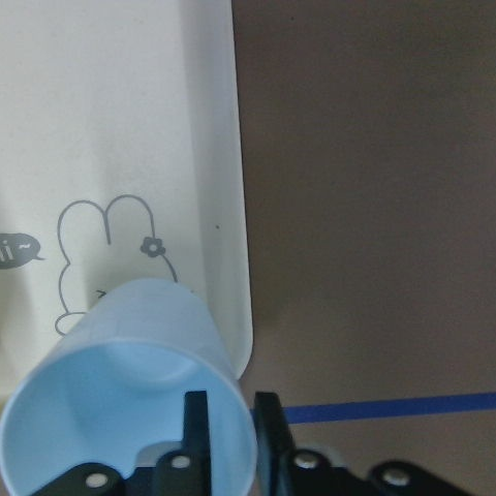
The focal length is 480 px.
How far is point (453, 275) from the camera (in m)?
0.236
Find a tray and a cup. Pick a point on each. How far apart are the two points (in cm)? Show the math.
Tray: at (54, 152), depth ≈ 21.6 cm
Cup: at (101, 400), depth ≈ 19.6 cm
Offset in the image plane ≈ 10.9 cm
Depth offset = 21.6 − 19.6 = 2.0 cm
Distance = √(offset in the image plane² + depth offset²) = √(10.9² + 2.0²) = 11.1 cm
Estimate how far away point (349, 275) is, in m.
0.235
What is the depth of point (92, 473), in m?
0.108
